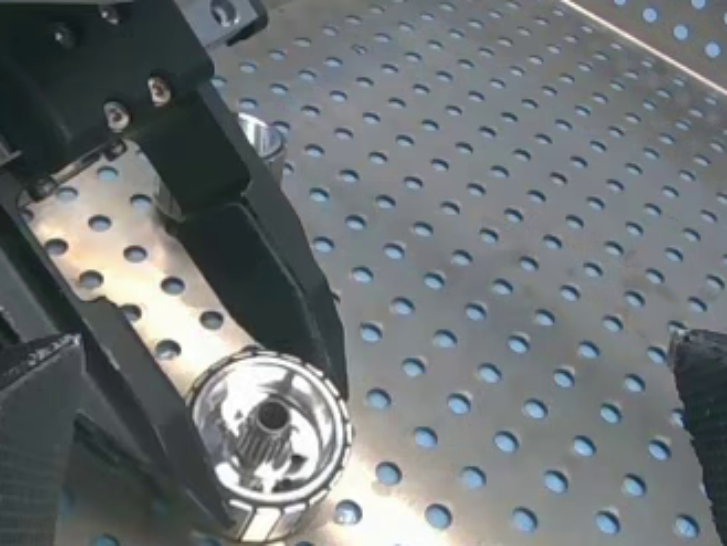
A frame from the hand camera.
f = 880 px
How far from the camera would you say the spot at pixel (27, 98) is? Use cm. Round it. 14 centimeters
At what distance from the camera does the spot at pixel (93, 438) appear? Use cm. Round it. 17 centimeters
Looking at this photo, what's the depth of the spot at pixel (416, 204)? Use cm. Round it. 29 centimeters
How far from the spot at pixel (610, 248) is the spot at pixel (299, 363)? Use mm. 147 millimeters
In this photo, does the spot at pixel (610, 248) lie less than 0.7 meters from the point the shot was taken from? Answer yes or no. yes
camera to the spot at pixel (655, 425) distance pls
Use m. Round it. 0.25 meters
